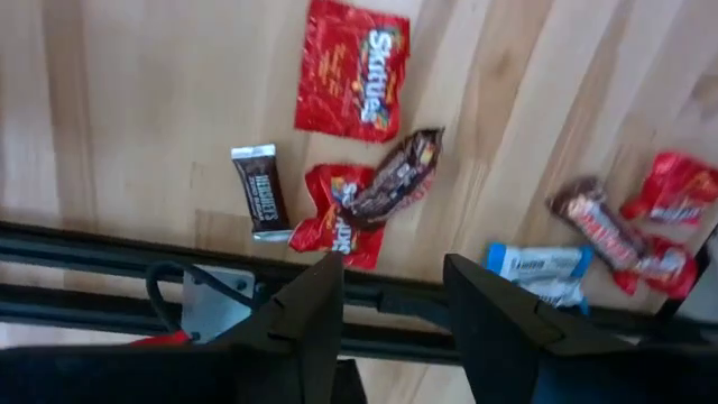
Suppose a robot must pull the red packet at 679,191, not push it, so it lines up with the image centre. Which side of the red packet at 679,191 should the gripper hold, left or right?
left
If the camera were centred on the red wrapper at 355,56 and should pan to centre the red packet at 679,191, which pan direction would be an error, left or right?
left
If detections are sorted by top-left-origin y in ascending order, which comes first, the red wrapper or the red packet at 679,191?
the red wrapper
